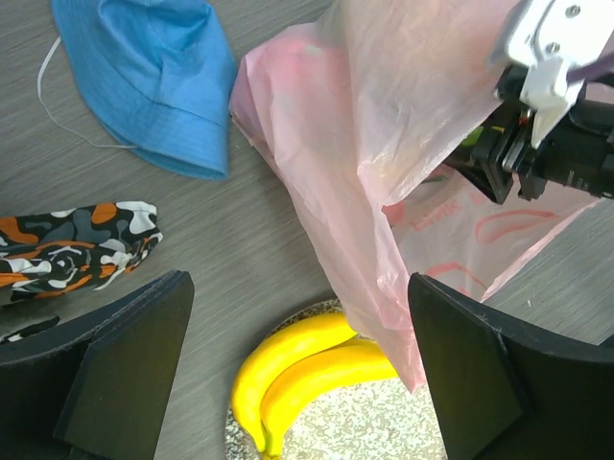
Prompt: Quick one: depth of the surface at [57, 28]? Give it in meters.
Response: Depth: 0.410 meters.

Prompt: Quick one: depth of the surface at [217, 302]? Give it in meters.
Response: Depth: 0.414 meters.

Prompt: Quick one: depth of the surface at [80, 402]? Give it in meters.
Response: Depth: 0.075 meters.

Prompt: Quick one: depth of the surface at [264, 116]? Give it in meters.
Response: Depth: 0.328 meters.

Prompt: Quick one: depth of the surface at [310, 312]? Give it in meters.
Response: Depth: 0.406 meters.

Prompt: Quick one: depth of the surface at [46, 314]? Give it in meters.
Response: Depth: 0.387 meters.

